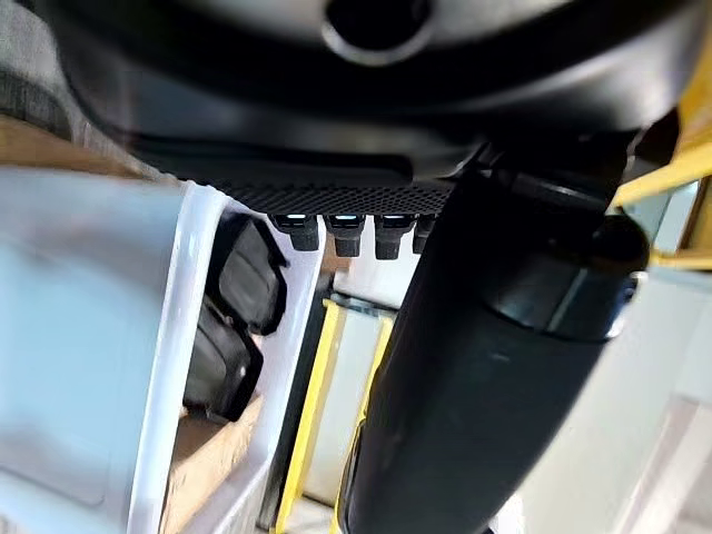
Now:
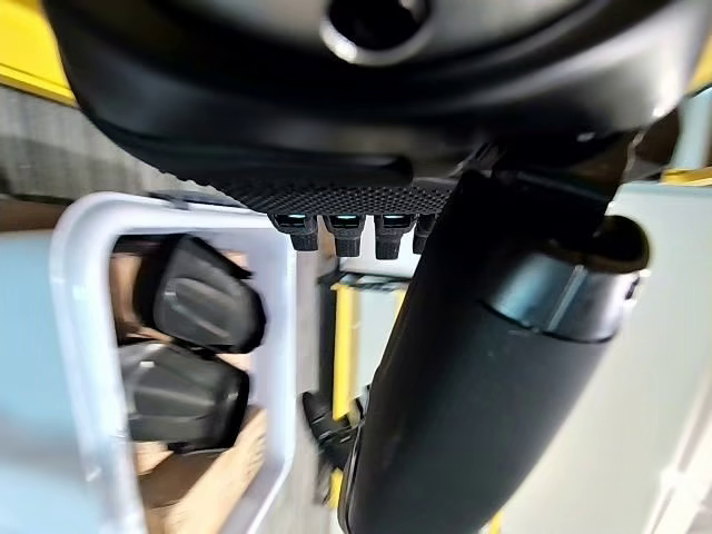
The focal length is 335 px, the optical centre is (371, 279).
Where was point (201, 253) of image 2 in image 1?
[256, 236]
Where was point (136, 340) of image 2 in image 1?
hidden
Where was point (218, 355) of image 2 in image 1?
[245, 331]
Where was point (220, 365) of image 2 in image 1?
[241, 341]
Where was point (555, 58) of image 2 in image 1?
on the gripper
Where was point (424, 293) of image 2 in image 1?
on the gripper
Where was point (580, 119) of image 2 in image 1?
on the gripper
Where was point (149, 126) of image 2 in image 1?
on the gripper
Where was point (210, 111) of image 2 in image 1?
on the gripper
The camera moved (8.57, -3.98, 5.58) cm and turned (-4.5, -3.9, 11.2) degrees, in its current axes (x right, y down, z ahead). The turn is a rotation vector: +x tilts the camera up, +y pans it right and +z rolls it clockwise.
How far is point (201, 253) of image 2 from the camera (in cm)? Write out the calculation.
Match in image 1: (256, 236)
Lens distortion: small
Without the rotation = (256, 236) rotated by (4.5, 3.9, -11.2) degrees = (271, 231)
Parallax in x = 271 - 201 = 70 px
Pixels from centre = 271 - 371 = -100 px
Depth = (focal length * move right - pixels from centre * move ahead) / parallax = (335 * 8.57 - (-100) * 5.58) / 70 = (2870.95 - (-558)) / 70 = 3428.95 / 70 = 49.0 cm
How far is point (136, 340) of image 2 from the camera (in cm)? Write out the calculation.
Match in image 1: hidden, so can't triangulate
Estimated depth ~ 42.6 cm
